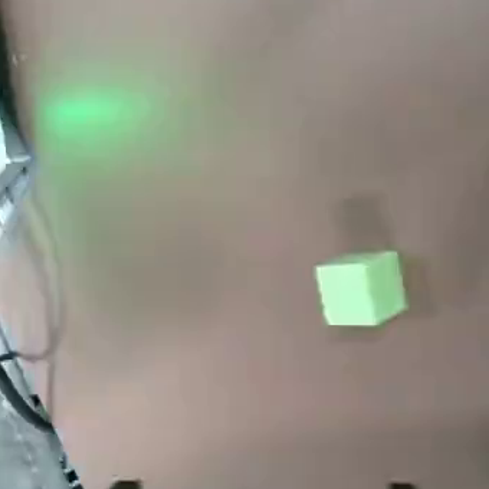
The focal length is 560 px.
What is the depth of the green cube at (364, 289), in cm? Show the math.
True size ≈ 2.8 cm
Edges: (319, 297), (403, 284)
Apparent size = √((403 − 319)² + (297 − 284)²) = 85 px
Distance from the camera = focal length × true size / apparent size = 560 × 2.8 / 85 = 18.4 cm
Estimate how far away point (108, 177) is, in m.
0.28
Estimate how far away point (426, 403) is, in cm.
19.4
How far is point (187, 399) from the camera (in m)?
0.30
